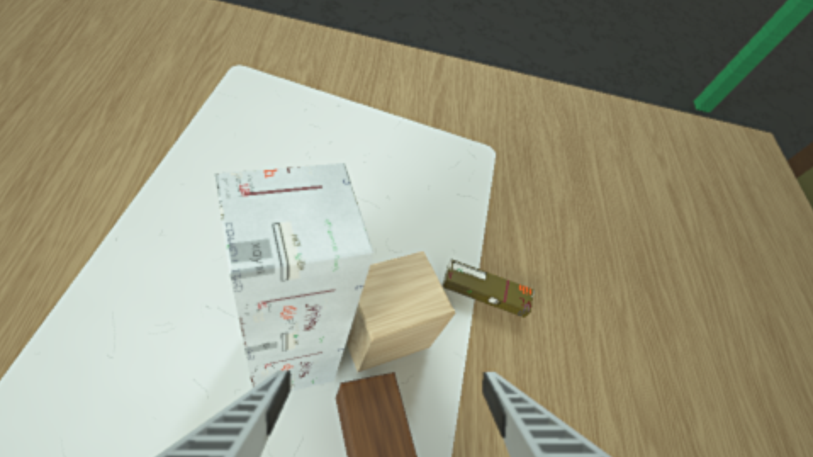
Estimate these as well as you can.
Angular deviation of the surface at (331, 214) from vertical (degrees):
90
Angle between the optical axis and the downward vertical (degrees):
38
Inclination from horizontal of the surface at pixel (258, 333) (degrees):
90
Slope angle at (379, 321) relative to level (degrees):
0
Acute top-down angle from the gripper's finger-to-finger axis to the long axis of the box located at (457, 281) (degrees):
17
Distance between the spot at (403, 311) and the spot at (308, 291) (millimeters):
88
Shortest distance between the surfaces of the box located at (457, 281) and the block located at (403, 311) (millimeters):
27
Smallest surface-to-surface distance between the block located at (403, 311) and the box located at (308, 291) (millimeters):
11
